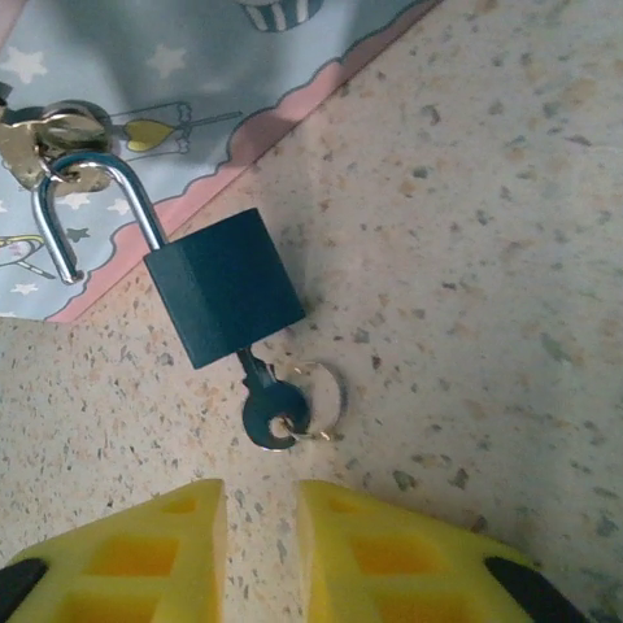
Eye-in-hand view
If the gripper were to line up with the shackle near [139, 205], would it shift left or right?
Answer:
Pretty sure it's left.
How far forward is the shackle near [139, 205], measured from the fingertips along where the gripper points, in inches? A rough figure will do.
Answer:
1 inch in the pointing direction.
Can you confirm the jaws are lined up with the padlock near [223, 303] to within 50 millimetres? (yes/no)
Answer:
yes
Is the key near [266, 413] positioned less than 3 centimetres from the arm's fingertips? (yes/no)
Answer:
yes
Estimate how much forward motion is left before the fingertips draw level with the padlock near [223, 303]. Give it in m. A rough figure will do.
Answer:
Still 0.02 metres.
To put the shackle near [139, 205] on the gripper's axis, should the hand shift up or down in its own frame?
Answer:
Go up.
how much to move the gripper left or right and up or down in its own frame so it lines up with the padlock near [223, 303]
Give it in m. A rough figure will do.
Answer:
It's 0.01 metres to the left and 0.03 metres up in the gripper's frame.
